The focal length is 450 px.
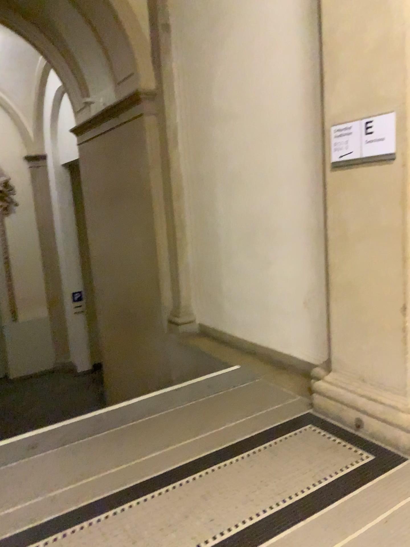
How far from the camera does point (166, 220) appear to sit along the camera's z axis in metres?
4.91

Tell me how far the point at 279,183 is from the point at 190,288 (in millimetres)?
1745

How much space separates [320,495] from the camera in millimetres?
2176

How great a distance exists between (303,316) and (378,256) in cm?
107

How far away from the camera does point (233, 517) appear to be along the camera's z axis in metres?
2.06

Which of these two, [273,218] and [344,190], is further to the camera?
[273,218]

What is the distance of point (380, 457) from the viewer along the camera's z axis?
2.43 meters

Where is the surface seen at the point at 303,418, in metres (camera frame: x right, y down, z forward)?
(0.65, 0.99, 2.97)

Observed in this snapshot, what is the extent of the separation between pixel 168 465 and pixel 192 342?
7.47ft

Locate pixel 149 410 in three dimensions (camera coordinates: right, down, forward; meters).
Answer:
(-0.39, 1.01, 3.20)

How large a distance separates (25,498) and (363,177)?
2481mm

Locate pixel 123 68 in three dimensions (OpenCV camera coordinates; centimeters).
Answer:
(-84, -209, 477)

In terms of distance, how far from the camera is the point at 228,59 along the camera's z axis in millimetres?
3947

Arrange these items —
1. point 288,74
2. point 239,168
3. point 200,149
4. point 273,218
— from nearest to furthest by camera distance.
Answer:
point 288,74, point 273,218, point 239,168, point 200,149

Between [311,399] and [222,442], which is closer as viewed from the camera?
[222,442]

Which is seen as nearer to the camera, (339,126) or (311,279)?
(339,126)

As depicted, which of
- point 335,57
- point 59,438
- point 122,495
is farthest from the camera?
point 59,438

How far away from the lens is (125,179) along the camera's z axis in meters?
4.90

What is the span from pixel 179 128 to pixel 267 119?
137 cm

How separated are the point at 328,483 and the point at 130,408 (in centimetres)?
150

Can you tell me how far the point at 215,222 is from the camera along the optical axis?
4.43 m

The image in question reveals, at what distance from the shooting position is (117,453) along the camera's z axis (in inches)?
104

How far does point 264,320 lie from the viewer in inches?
156
